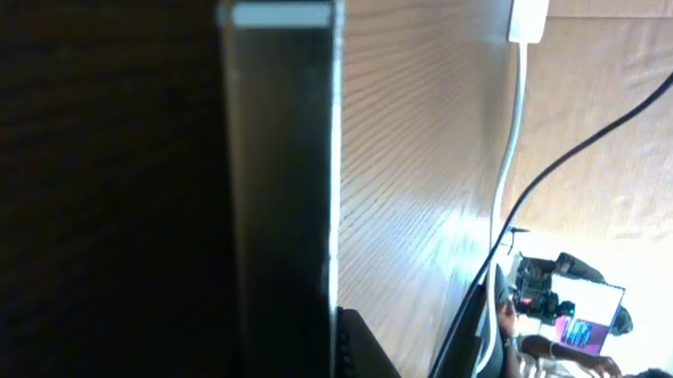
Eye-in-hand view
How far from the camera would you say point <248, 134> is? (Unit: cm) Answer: 8.3 cm or so.
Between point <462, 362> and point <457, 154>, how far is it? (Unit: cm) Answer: It's about 28.0 cm.
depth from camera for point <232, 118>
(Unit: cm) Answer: About 8.1 cm.
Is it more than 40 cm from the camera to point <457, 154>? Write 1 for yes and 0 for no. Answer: 0
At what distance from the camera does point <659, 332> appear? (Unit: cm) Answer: Approximately 250.5 cm.
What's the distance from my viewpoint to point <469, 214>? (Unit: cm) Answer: The camera is 39.3 cm from point <469, 214>.
